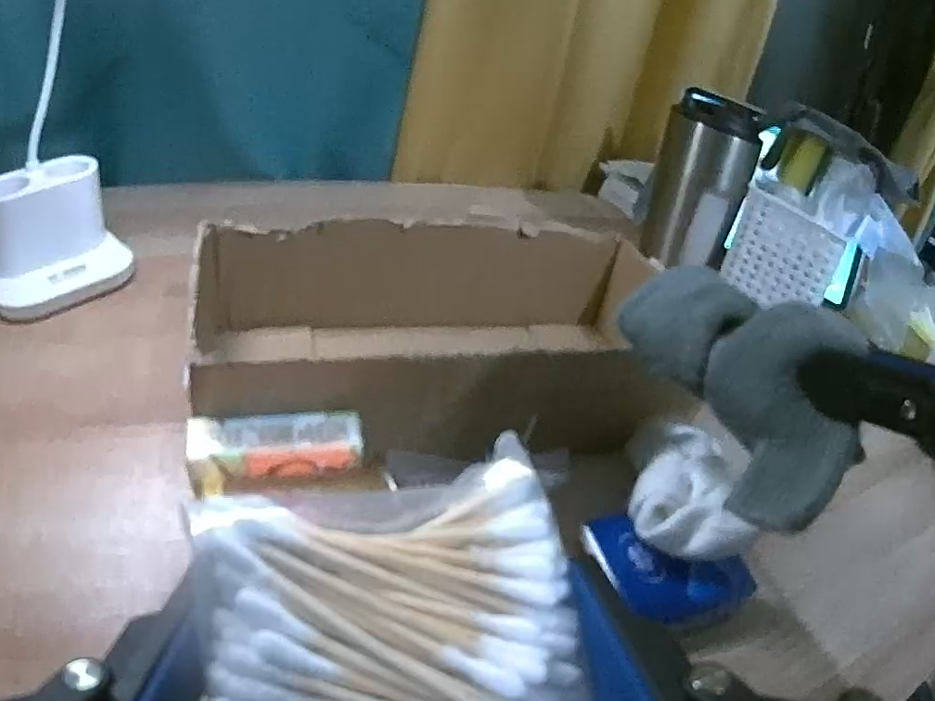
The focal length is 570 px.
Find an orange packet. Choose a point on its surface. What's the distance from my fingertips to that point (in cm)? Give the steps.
Where the fingertips would meet: pixel (392, 567), depth ≈ 13.1 cm
Orange packet: pixel (276, 447), depth ≈ 19.6 cm
Ahead = object depth - fingertip depth = 19.6 - 13.1 = 6.5 cm
Right of the fingertips ≈ -4.1 cm
Down from the fingertips ≈ -2.5 cm
Straight-line distance = √(ahead² + right² + down²) = √(6.5² + (-4.1)² + (-2.5)²) = 8.1 cm
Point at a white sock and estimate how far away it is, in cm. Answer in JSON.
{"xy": [685, 498], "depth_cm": 21.3}
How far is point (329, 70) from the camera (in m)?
0.451
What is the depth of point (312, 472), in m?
0.201
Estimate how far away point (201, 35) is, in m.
0.392
